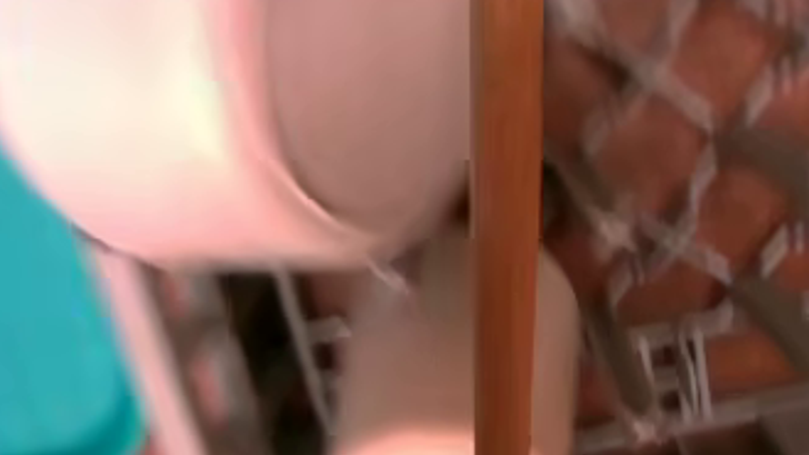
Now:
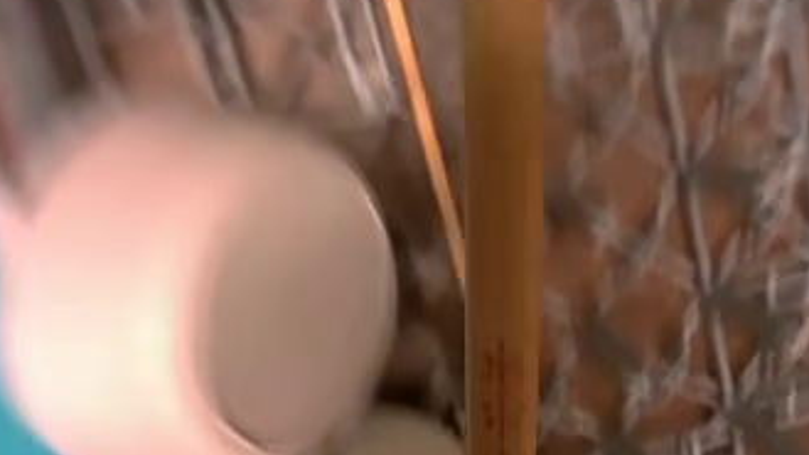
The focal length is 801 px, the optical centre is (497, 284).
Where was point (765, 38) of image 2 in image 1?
out of view
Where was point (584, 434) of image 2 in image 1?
[714, 274]
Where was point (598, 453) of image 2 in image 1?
[728, 299]
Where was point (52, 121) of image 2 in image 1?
out of view
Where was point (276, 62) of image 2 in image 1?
out of view
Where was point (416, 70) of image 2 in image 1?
out of view
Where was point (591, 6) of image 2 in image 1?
out of view
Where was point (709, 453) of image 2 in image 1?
out of view
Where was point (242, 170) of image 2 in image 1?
out of view
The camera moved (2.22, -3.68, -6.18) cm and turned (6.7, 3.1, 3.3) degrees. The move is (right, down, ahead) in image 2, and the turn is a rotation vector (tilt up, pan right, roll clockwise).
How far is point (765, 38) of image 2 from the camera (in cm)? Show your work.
In image 1: out of view, so can't triangulate
Depth by eye ≈ 30.1 cm
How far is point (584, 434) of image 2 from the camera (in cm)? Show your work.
In image 1: (714, 274)
Lens distortion: small
Corrected for the turn = (714, 274) rotated by (-6.7, -3.1, -3.3) degrees = (671, 356)
Disparity in x = 671 − 584 = 87 px
Pixels from centre = 671 − 497 = 174 px
Depth = (focal length × move right − pixels from centre × move ahead) ÷ disparity = (801 × 2.22 − 174 × (-6.18)) ÷ 87 = (1778.22 − (-1075.32)) ÷ 87 = 2853.54 ÷ 87 = 32.8 cm
